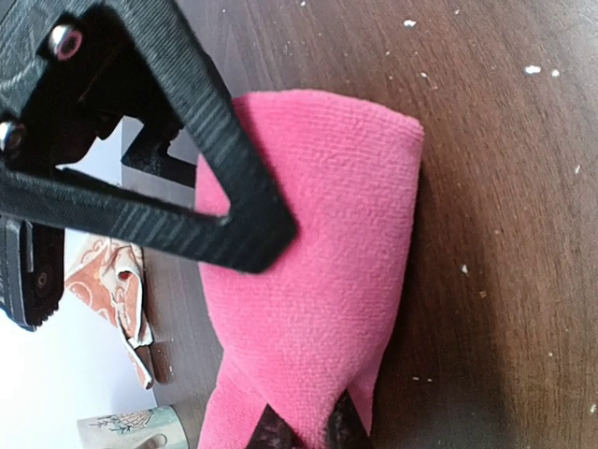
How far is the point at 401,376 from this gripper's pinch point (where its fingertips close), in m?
0.038

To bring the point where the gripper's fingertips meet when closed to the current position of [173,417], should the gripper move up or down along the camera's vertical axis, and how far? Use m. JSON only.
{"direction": "down", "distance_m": 0.192}

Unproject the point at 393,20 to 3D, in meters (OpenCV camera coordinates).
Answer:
(0.034, -0.084, 0.101)

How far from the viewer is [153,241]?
0.061 m

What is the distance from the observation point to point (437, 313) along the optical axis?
0.098 metres

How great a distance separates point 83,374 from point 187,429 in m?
0.224

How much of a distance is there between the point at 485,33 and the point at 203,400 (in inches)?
13.09

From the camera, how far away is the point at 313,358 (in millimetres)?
69

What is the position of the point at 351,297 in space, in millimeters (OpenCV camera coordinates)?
(10, 15, 71)

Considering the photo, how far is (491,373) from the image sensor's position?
8.3cm

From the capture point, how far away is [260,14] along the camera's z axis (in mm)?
167

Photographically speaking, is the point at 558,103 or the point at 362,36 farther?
the point at 362,36

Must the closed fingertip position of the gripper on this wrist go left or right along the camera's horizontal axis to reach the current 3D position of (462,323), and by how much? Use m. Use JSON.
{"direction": "right", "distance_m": 0.049}

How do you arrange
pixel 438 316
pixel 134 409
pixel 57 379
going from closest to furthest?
pixel 438 316
pixel 57 379
pixel 134 409

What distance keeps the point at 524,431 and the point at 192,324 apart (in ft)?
0.841

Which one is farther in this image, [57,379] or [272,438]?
[57,379]

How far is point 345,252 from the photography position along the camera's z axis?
0.230 feet

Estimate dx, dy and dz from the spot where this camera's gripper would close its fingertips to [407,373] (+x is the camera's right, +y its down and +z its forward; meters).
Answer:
(0.037, -0.001, 0.013)

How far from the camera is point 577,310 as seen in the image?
0.208 feet

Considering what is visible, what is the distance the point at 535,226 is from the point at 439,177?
0.035 meters

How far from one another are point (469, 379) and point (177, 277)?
10.33 inches

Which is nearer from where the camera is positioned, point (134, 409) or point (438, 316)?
point (438, 316)

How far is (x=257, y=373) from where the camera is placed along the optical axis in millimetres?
72

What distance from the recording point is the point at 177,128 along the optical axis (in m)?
0.135

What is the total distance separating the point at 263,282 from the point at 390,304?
0.107 feet

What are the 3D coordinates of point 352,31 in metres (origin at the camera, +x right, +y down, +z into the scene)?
(0.020, -0.088, 0.117)

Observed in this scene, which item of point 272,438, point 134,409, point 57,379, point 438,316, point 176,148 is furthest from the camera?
point 134,409
